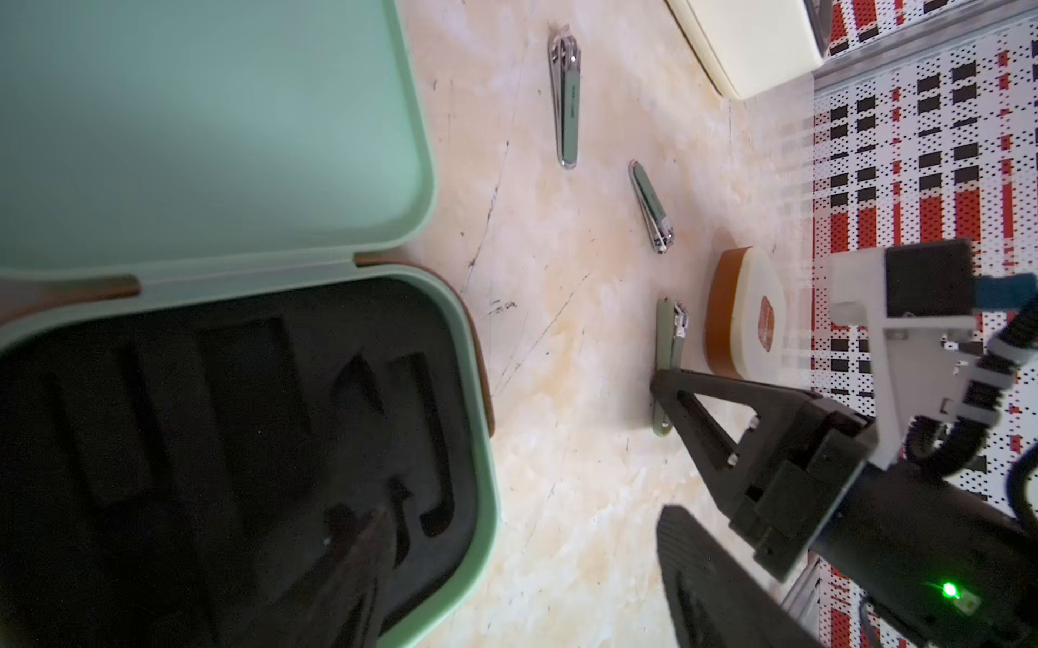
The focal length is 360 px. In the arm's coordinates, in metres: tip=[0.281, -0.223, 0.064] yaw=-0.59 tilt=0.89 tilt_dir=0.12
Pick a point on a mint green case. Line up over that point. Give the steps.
Mint green case: at (235, 141)
Spot straight below the gripper: (444, 485)
Gap right in the image ≈ -0.059 m
Gap up in the image ≈ 0.094 m
Image right, in the arm's axes = (cos(yaw), sin(yaw)) = (cos(-0.59), sin(-0.59)) = (0.831, -0.556)
Image up, in the arm's axes = (-sin(yaw), cos(yaw)) = (0.556, 0.831)
Move = gap right × image right + gap up × image up = -0.059 × (0.831, -0.556) + 0.094 × (0.556, 0.831) = (0.003, 0.111) m
Goal = tip + move = (0.281, -0.223) + (0.003, 0.111) = (0.284, -0.112) m
Distance to move = √(0.003² + 0.111²) = 0.111 m
Lined up before moving (within 0.02 m)? 0.111 ≥ 0.02, so no
